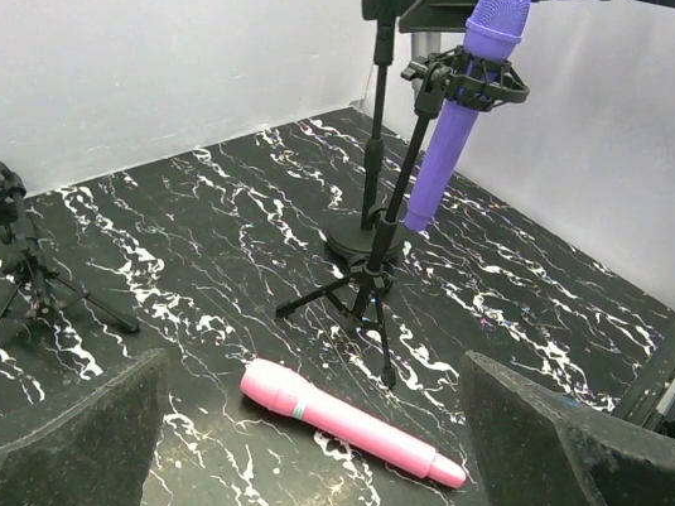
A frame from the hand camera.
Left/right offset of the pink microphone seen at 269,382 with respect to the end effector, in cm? Left: 4.8 cm.
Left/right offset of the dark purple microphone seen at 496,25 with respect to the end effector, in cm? Right: 14.8 cm.
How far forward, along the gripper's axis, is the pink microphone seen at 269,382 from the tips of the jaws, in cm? 16.8 cm.
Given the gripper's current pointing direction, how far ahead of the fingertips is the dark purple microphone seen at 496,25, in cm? 35.6 cm.
